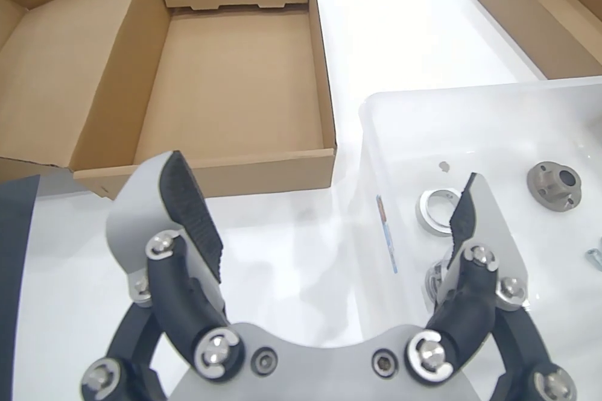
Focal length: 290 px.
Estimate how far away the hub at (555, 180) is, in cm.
28.4
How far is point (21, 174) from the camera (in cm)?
22.9
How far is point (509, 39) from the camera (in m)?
0.403
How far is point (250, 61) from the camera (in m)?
0.370
